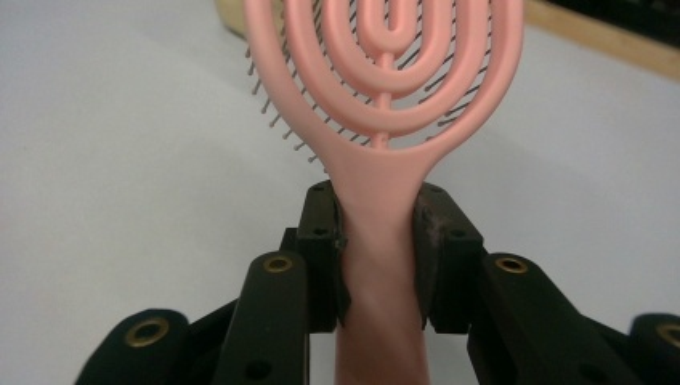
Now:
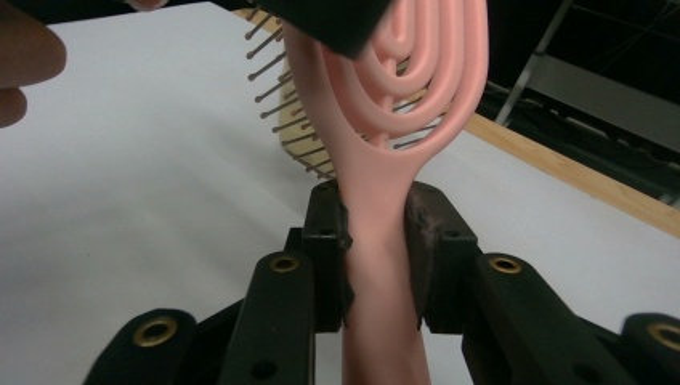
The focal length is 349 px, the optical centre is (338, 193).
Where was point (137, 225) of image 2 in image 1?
[74, 115]
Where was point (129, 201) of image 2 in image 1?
[64, 93]
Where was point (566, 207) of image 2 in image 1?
[546, 61]
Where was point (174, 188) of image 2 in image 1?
[110, 76]
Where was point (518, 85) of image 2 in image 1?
out of view
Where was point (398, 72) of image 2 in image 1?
moved
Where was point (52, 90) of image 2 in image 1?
out of view
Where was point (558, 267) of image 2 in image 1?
[525, 121]
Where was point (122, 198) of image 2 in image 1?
[57, 90]
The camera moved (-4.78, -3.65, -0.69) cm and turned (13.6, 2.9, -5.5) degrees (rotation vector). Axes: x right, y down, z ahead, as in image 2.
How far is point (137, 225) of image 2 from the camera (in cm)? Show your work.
Same point in image 1: (74, 115)
Lens distortion: small
Corrected for the turn = (74, 115) rotated by (-13.6, -2.9, 5.5) degrees = (60, 172)
Parallax in x = 60 - 137 = -77 px
Pixels from centre = 60 - 338 = -278 px
Depth = (focal length × move right - pixels from centre × move ahead) / parallax = (349 × (-4.78) - (-278) × (-0.69)) / (-77) = (-1668.22 - 191.82) / (-77) = -1860.04 / (-77) = 24.2 cm
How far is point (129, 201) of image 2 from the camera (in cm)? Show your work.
Same point in image 1: (64, 93)
Lens distortion: small
Corrected for the turn = (64, 93) rotated by (-13.6, -2.9, 5.5) degrees = (55, 150)
Parallax in x = 55 - 129 = -74 px
Pixels from centre = 55 - 338 = -283 px
Depth = (focal length × move right - pixels from centre × move ahead) / parallax = (349 × (-4.78) - (-283) × (-0.69)) / (-74) = (-1668.22 - 195.27) / (-74) = -1863.49 / (-74) = 25.2 cm
